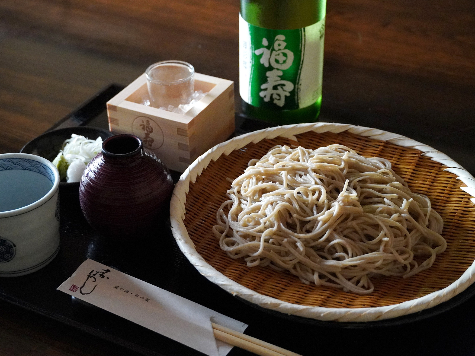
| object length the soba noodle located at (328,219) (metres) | 0.178 |
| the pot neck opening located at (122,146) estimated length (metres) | 0.032 |
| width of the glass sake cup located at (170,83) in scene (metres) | 0.048 |
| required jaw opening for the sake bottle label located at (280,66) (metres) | 0.079 |
